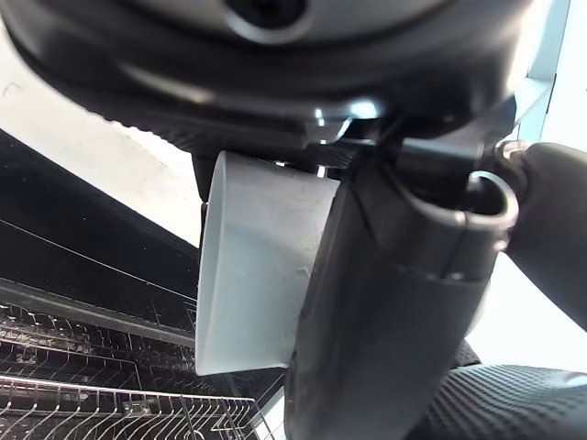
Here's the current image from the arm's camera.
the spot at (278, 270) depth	3 inches
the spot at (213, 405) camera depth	19 inches
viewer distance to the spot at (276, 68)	2 inches
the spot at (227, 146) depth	3 inches
